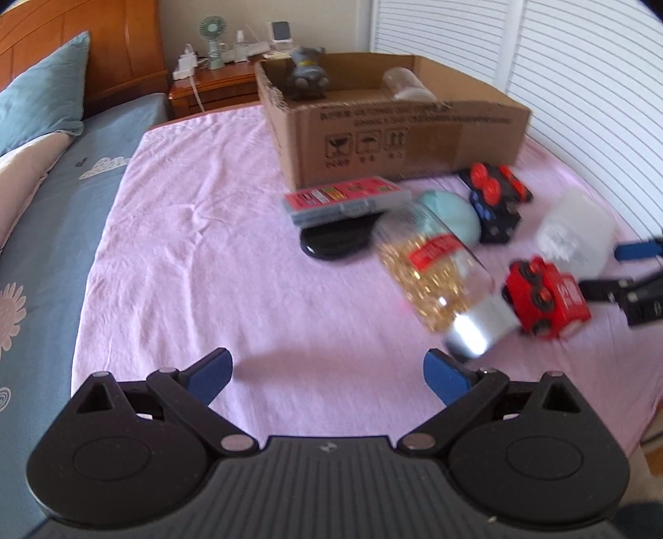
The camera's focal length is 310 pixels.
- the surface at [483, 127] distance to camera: 23.3 centimeters
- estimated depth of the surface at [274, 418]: 13.8 centimeters
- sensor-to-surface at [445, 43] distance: 68.6 centimeters
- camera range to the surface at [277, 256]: 20.5 centimeters
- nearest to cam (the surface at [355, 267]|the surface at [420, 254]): the surface at [420, 254]
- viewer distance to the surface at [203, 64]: 82.7 centimeters
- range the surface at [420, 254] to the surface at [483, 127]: 17.5 centimeters
